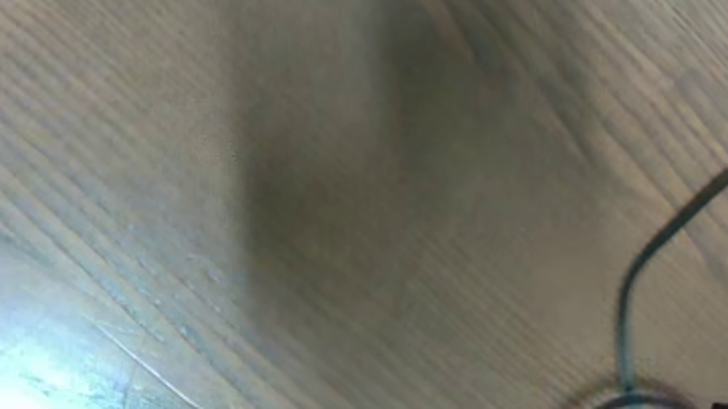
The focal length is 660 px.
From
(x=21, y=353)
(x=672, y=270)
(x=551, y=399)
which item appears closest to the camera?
(x=21, y=353)

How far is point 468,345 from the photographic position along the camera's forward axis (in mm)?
291

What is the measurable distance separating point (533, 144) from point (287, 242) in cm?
12.5

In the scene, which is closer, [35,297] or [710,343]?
[35,297]

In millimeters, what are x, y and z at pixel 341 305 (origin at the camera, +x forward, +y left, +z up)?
(280, 9, -43)

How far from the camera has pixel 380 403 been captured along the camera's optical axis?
0.916 feet

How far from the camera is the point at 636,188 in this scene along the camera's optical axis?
0.319 m

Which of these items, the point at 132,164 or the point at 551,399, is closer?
the point at 132,164

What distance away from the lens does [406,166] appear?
29.2 centimetres

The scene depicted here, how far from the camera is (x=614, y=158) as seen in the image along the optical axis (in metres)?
0.317

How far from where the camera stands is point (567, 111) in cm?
31.4

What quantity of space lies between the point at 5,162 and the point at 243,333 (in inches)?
4.37

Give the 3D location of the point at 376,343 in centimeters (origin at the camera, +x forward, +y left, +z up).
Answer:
(28.1, -0.6, -6.0)

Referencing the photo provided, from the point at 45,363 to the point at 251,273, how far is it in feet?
0.269

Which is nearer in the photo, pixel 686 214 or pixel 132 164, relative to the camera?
pixel 132 164

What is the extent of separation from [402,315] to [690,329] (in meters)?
0.152

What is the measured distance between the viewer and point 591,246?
310mm

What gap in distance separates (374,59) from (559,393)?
176mm

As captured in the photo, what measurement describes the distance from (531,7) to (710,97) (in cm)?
11.2

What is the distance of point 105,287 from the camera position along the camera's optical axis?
0.259 meters

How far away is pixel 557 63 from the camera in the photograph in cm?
31.5

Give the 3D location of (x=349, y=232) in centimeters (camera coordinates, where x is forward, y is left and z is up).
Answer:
(28.3, 0.6, -1.2)

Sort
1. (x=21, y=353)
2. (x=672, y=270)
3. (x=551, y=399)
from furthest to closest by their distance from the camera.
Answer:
(x=672, y=270) → (x=551, y=399) → (x=21, y=353)
